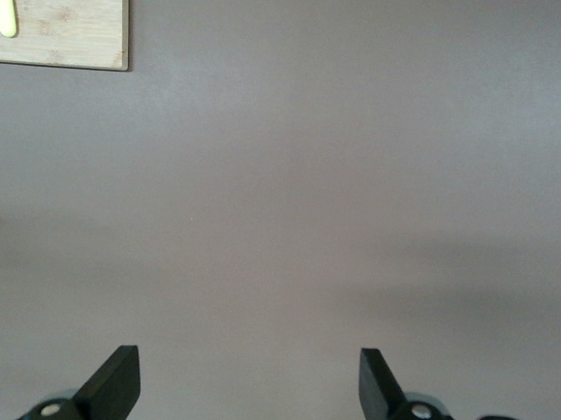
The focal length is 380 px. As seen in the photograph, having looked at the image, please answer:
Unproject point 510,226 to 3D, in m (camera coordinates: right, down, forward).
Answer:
(0.320, 0.024, 0.520)

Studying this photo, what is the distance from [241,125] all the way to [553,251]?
471 millimetres

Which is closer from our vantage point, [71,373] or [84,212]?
[84,212]

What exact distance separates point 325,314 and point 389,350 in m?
0.115

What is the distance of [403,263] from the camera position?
0.541 meters

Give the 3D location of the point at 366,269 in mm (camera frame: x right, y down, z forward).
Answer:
(126, 87, 547)

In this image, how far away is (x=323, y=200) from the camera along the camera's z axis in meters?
0.535

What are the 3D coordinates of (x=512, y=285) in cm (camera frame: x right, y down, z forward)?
(33.3, 11.0, 53.4)

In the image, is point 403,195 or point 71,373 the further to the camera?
point 71,373

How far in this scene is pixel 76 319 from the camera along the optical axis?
0.602m

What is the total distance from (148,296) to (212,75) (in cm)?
34.8

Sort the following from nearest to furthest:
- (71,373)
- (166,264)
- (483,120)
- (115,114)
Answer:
(483,120) → (115,114) → (166,264) → (71,373)

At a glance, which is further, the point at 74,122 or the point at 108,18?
the point at 74,122

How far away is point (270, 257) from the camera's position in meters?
0.556

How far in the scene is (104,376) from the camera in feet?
0.399

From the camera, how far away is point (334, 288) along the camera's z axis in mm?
557

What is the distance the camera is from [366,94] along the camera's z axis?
0.505m

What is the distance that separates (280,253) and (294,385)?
22.2 centimetres

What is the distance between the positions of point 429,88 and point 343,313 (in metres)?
0.339

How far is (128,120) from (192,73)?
0.379 feet

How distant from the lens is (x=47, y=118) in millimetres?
546

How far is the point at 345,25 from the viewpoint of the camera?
492 mm

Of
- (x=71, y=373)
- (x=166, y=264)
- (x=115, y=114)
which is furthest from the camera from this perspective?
(x=71, y=373)
